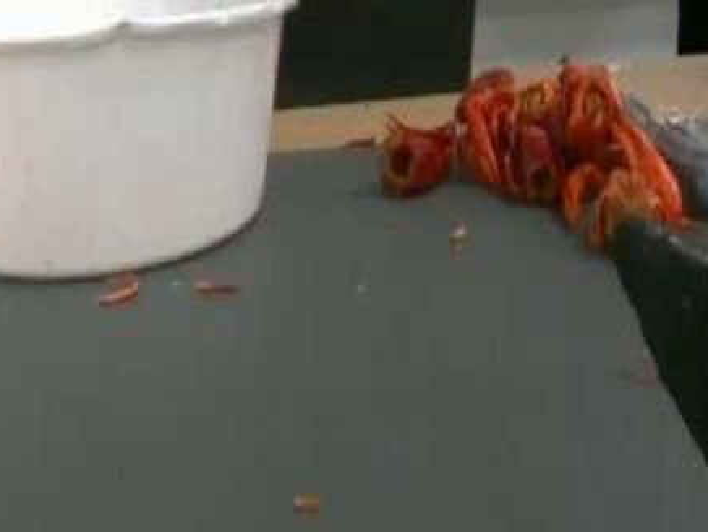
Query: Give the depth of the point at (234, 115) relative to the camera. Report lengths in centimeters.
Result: Around 37.8 centimeters.
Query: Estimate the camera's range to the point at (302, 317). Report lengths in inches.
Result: Around 13.0 inches.
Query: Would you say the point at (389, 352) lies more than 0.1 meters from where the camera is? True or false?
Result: True.
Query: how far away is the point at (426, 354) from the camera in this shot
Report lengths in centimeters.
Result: Around 30.6 centimeters.
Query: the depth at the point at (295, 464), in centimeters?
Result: Around 24.6 centimeters.
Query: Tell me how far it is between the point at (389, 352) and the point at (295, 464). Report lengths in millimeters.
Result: Around 70 millimeters.
